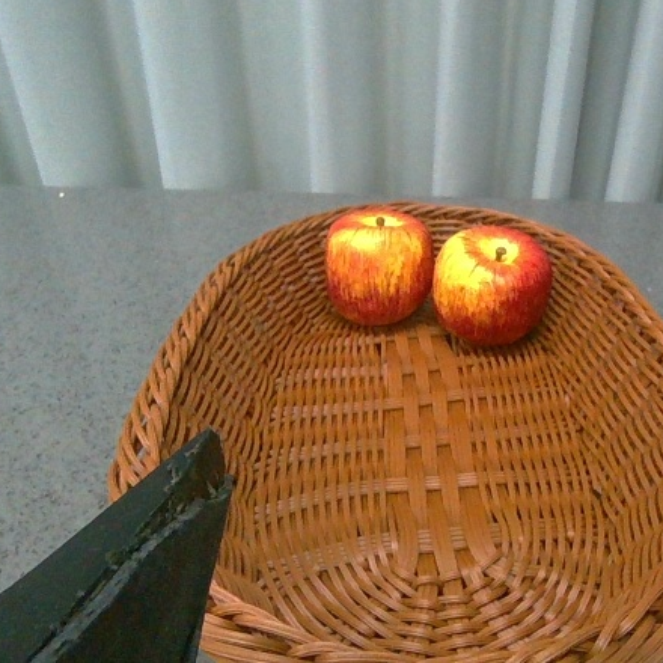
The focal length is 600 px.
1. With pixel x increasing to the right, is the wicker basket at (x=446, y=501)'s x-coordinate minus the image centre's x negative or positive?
positive
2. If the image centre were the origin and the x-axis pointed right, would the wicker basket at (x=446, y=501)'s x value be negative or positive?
positive
